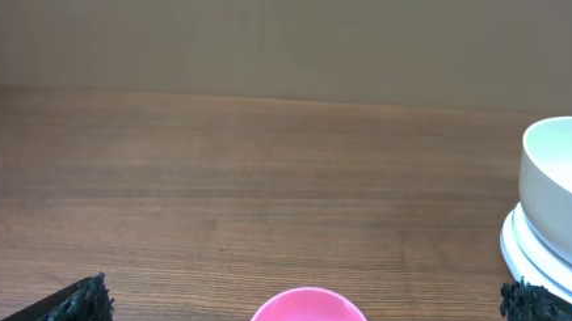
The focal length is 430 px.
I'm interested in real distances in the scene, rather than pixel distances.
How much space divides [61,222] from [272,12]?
14.01 inches

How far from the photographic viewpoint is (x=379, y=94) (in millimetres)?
610

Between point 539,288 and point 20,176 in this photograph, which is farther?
point 20,176

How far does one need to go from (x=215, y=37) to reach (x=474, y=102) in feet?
1.252

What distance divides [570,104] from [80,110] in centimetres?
68.6

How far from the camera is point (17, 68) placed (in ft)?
2.076

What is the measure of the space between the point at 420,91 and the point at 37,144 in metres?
0.490

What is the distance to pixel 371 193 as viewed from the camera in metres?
0.422

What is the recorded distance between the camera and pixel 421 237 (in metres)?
0.366

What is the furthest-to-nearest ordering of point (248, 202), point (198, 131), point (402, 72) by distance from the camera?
1. point (402, 72)
2. point (198, 131)
3. point (248, 202)

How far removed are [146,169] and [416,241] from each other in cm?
28.0

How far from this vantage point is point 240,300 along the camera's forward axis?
1.007ft

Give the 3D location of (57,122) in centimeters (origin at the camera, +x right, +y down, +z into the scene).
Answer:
(-28.0, -4.7, 54.1)

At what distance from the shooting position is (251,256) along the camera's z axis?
34.6 centimetres

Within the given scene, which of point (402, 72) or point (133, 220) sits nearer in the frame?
point (133, 220)

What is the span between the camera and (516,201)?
1.359ft

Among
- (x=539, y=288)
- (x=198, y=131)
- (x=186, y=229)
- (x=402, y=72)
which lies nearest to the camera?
(x=539, y=288)

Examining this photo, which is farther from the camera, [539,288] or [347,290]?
[347,290]

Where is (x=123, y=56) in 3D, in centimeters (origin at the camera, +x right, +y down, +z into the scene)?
(-22.6, -14.6, 61.2)

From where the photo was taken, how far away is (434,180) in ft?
1.460

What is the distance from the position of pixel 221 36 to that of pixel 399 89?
0.262 metres

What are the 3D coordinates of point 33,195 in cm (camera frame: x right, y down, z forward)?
(-23.3, 3.2, 41.0)

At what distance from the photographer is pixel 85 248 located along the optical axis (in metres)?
0.352
